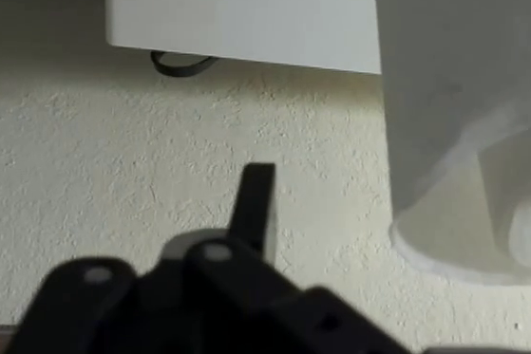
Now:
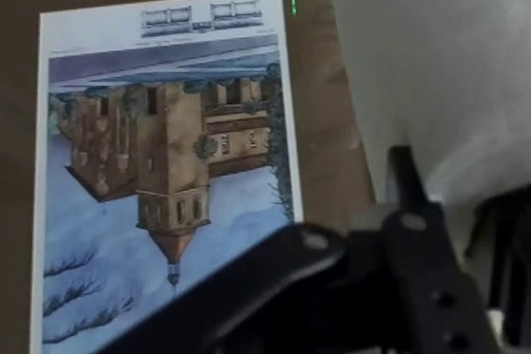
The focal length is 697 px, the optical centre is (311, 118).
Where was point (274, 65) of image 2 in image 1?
out of view
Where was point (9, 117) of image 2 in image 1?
out of view
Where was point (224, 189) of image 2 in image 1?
out of view
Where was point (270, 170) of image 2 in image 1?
out of view
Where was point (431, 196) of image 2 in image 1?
on the gripper
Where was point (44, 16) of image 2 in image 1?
out of view
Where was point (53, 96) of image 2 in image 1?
out of view
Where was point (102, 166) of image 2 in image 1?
out of view
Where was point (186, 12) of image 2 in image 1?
out of view
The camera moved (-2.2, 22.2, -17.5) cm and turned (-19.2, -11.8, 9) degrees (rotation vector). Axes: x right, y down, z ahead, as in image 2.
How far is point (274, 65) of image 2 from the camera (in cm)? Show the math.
In image 1: out of view, so can't triangulate
Estimated depth: about 68.6 cm
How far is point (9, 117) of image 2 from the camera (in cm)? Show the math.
In image 1: out of view, so can't triangulate
Estimated depth: about 68.4 cm
